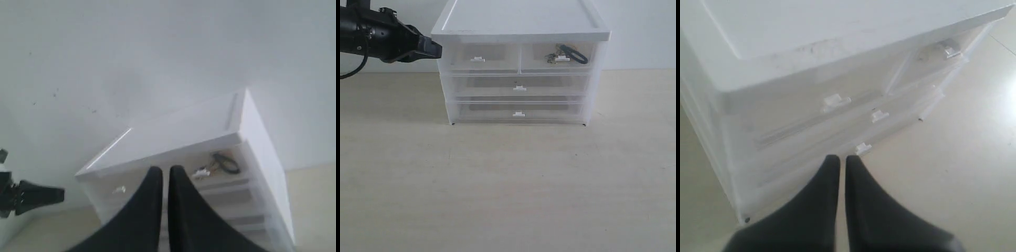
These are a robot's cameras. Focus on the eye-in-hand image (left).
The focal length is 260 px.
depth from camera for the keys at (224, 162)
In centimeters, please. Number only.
42.0

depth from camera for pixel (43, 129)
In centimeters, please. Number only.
85.6

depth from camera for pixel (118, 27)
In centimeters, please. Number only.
63.3

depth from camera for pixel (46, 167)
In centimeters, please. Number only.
92.2

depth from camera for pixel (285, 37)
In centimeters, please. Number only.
52.4

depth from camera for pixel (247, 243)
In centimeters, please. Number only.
6.3

